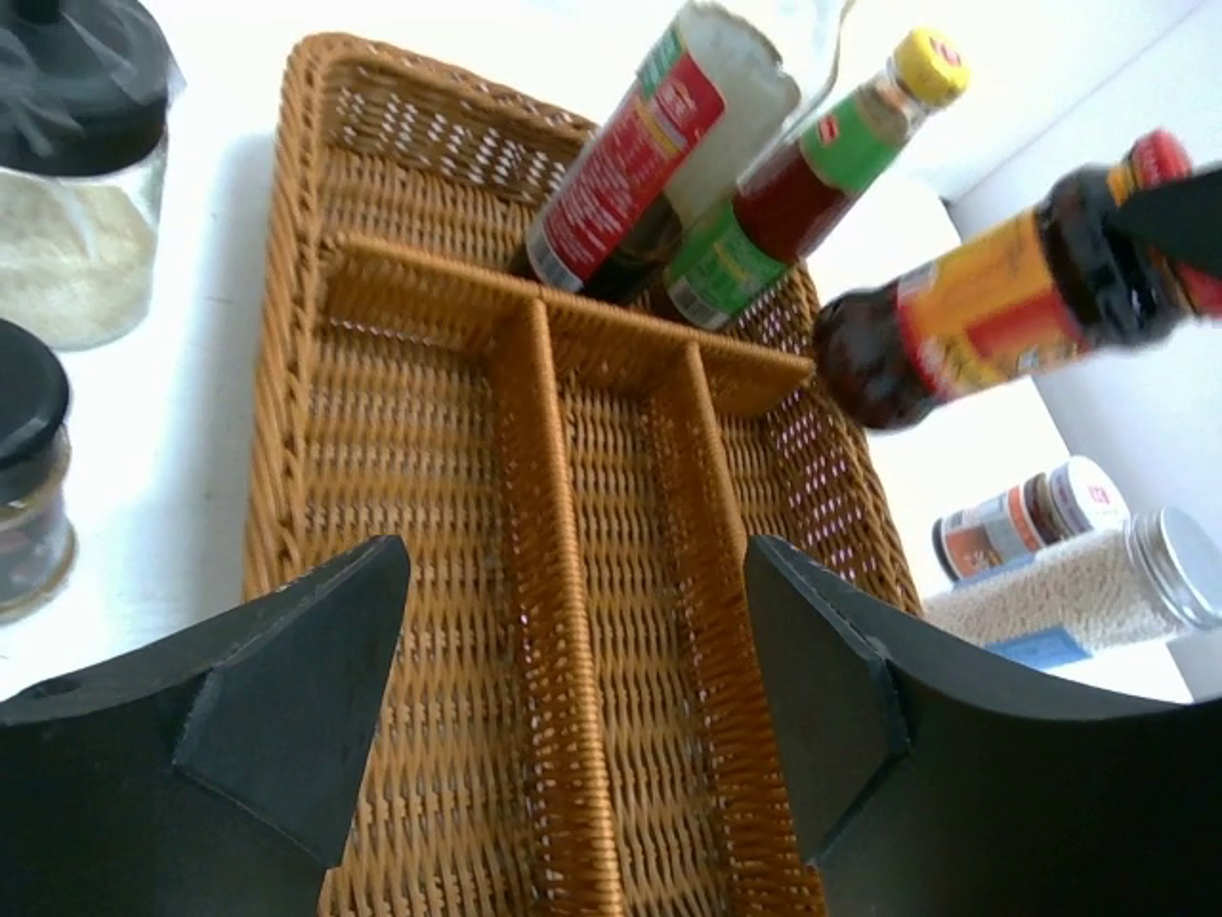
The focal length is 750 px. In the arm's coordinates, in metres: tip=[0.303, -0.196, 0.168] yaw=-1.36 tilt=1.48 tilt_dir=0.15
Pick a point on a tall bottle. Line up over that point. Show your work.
Tall bottle: at (715, 90)
Where the gripper would land: (357, 720)
Offset right in the image ≈ 0.049 m
Offset up in the image ≈ 0.194 m
Image right, in the arm's axes = (cos(yaw), sin(yaw)) = (cos(-1.36), sin(-1.36)) = (0.209, -0.978)
Image up, in the arm's axes = (-sin(yaw), cos(yaw)) = (0.978, 0.209)
Move = offset right × image right + offset up × image up = 0.049 × (0.209, -0.978) + 0.194 × (0.978, 0.209) = (0.200, -0.007) m
New position = tip + move = (0.303, -0.196) + (0.200, -0.007) = (0.503, -0.203) m
Length of the move = √(0.200² + (-0.007)²) = 0.200 m
Lined up already (within 0.02 m)? 0.200 ≥ 0.02, so no
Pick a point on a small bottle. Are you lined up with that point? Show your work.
Small bottle: at (1138, 581)
Where the gripper would land: (357, 720)
Offset right in the image ≈ 0.305 m
Offset up in the image ≈ 0.072 m
Image right, in the arm's axes = (cos(yaw), sin(yaw)) = (cos(-1.36), sin(-1.36)) = (0.209, -0.978)
Image up, in the arm's axes = (-sin(yaw), cos(yaw)) = (0.978, 0.209)
Move = offset right × image right + offset up × image up = 0.305 × (0.209, -0.978) + 0.072 × (0.978, 0.209) = (0.134, -0.283) m
New position = tip + move = (0.303, -0.196) + (0.134, -0.283) = (0.437, -0.479) m
Length of the move = √(0.134² + (-0.283)²) = 0.313 m
Lined up (within 0.02 m)? 0.313 ≥ 0.02, so no
